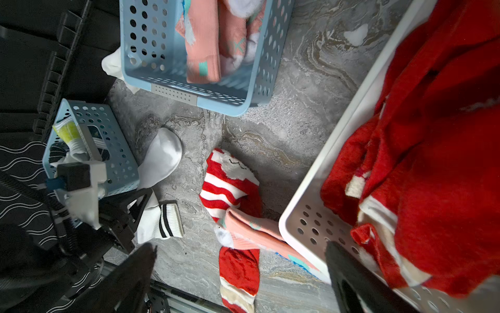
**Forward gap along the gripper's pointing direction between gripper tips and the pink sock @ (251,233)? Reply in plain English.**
Around 77 mm to go.

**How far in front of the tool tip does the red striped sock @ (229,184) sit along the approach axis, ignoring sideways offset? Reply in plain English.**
Approx. 144 mm.

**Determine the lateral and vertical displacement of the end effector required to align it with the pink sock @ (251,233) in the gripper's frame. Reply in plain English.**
To line the gripper up with the pink sock @ (251,233) in its own frame, it should move 9 mm to the right and 76 mm down.

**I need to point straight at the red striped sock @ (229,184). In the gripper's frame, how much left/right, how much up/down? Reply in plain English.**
To line the gripper up with the red striped sock @ (229,184) in its own frame, it should move 20 mm to the left and 61 mm down.

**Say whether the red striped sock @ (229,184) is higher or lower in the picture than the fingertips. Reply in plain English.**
The red striped sock @ (229,184) is higher in the picture.

